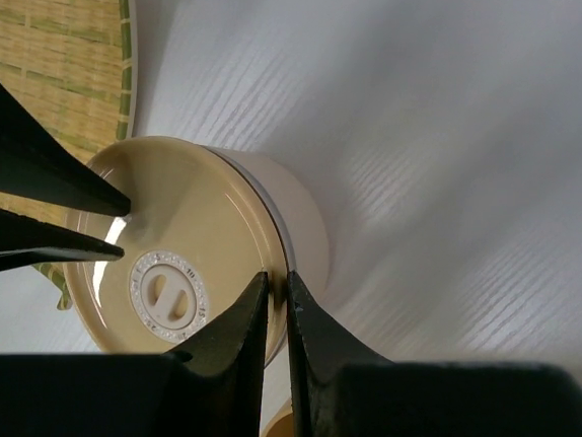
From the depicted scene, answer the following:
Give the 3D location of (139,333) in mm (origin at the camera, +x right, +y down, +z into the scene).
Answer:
(-69, 52, 178)

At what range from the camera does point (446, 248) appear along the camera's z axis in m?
0.193

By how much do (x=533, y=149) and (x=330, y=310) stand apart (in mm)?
126

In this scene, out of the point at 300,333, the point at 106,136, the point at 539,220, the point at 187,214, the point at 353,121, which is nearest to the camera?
the point at 300,333

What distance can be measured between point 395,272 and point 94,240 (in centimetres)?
14.0

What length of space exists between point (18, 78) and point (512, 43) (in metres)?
0.313

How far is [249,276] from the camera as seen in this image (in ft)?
0.491

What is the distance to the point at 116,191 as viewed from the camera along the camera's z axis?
6.04 inches

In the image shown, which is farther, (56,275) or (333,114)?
(56,275)

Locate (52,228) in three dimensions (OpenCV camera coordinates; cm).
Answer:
(-7.5, 0.3, 12.3)

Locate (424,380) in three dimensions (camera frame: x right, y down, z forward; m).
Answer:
(0.011, 0.014, 0.033)

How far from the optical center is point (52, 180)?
0.427ft

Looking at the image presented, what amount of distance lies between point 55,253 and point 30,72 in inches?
8.09

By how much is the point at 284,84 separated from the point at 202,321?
130 millimetres

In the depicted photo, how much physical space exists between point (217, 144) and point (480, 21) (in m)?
0.146

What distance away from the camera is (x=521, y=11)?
172 millimetres

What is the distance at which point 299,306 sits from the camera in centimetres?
10.6

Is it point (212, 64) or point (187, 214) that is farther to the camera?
point (212, 64)

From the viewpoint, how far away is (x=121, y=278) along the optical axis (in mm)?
178

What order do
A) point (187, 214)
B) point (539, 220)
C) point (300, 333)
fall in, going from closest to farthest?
point (300, 333) → point (187, 214) → point (539, 220)

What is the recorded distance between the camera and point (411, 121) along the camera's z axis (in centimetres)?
19.3

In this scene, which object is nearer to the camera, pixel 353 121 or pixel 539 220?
pixel 539 220

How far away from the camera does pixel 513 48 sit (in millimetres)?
174
